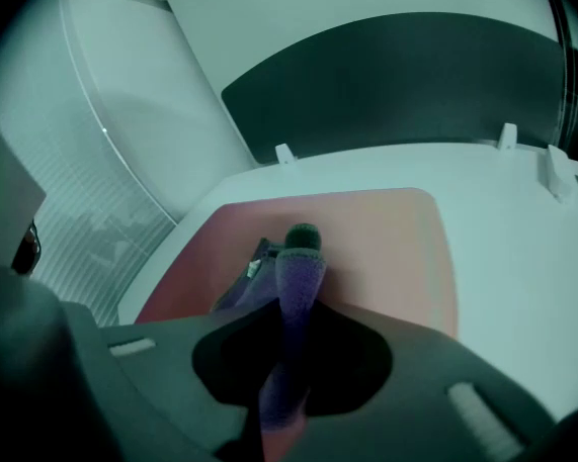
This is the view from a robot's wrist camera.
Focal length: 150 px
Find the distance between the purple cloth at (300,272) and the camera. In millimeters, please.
87
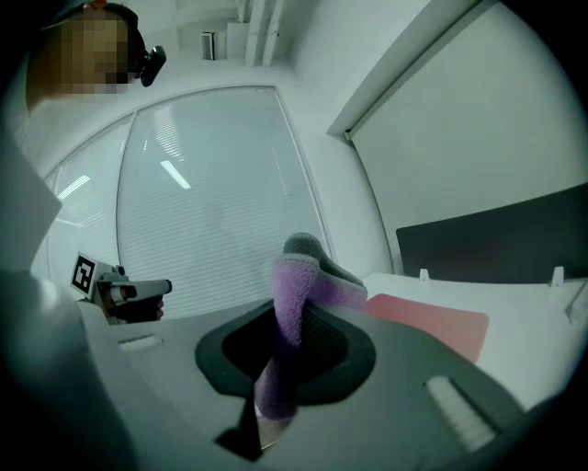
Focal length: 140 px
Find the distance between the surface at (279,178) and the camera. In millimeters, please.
796
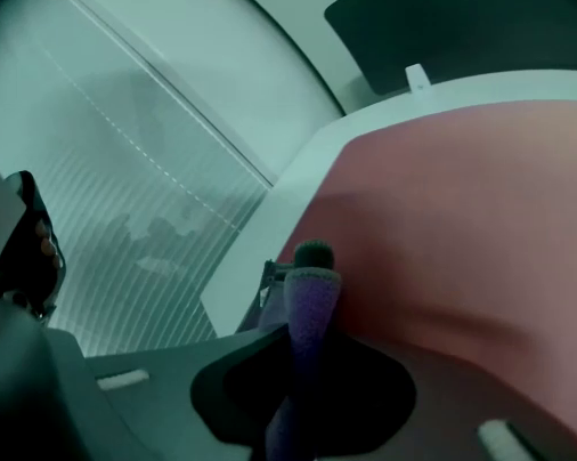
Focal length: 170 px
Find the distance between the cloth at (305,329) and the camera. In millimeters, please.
85
